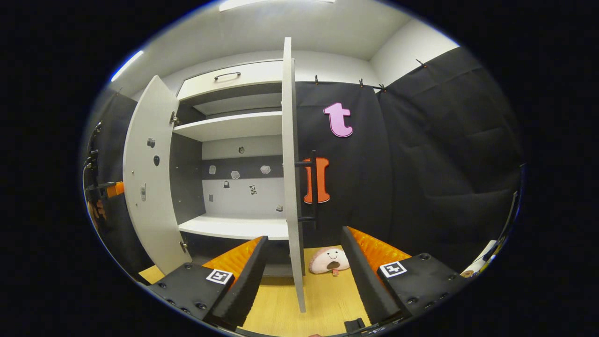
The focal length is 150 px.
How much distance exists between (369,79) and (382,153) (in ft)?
4.37

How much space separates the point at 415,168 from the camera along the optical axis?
72.2 cm

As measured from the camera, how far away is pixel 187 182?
53.3 cm

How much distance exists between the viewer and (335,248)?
60.1 cm

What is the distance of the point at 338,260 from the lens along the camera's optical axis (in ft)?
1.79

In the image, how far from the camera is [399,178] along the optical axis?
0.82 meters

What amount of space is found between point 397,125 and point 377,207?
650mm

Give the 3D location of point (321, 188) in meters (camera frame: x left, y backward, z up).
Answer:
(-0.128, -0.870, -0.113)

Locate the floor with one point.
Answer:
(323, 299)

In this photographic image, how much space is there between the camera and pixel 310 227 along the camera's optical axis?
0.86 meters

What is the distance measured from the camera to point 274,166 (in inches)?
27.45

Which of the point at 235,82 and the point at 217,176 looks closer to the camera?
the point at 235,82

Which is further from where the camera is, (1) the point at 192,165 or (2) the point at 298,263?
(1) the point at 192,165

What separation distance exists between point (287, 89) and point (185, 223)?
65.4cm

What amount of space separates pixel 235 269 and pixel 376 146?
3.335 feet

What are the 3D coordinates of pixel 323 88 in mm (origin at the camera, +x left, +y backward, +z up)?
(-175, -942, 703)

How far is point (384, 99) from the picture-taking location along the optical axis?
0.91 metres

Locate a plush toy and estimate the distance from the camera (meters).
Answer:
(329, 260), 0.546 meters

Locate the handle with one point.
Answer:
[313,185]

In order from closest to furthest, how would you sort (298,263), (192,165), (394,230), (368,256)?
(368,256)
(298,263)
(192,165)
(394,230)
